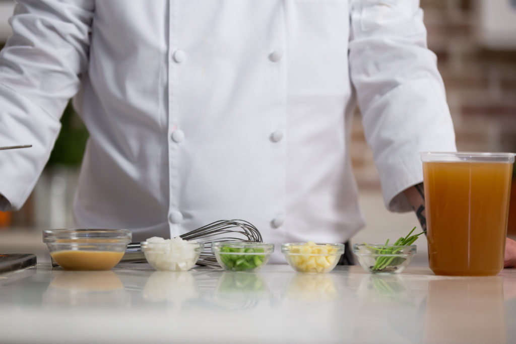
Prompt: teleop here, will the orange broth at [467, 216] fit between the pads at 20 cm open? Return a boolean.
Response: true

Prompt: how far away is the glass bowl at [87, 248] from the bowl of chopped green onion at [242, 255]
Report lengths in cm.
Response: about 18.8 cm

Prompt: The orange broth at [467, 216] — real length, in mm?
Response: about 137 mm

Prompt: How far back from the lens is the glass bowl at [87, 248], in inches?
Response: about 40.7 in

